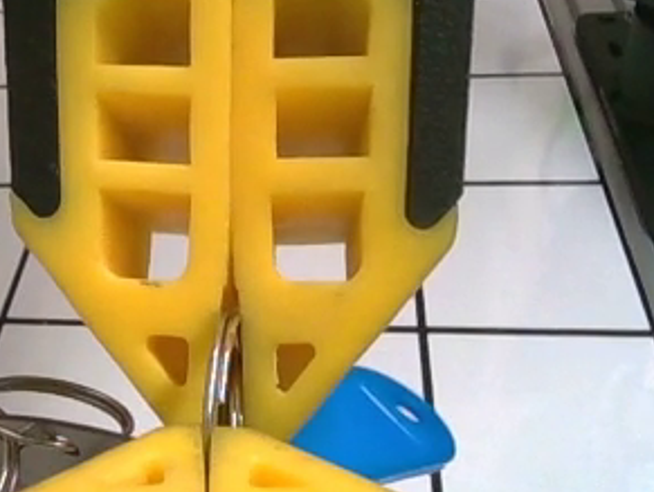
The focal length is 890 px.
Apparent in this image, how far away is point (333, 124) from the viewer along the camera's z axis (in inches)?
4.22

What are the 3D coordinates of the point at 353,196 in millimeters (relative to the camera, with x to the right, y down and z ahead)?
(3, -6, 103)

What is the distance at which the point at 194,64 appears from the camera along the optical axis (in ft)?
0.320

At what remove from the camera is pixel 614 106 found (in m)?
0.517

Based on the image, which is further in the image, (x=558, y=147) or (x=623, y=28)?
(x=623, y=28)

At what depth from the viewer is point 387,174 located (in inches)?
3.99

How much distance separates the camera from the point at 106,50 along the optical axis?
10.1 centimetres

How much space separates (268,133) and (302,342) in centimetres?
2.4

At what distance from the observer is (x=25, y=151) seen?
99 mm

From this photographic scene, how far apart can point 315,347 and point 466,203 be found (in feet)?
1.246

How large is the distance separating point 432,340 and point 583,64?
240 mm

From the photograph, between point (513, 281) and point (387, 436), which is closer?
point (387, 436)

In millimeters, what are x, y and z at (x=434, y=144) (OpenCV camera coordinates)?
(12, -11, 101)

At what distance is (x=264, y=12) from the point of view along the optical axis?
97 millimetres

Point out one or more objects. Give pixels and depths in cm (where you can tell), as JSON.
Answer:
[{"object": "keyring", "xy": [216, 385]}, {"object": "blue key", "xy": [380, 423], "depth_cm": 14.0}]

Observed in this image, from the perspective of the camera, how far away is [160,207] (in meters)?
0.106

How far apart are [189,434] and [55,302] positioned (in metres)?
0.361

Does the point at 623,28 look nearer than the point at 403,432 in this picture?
No
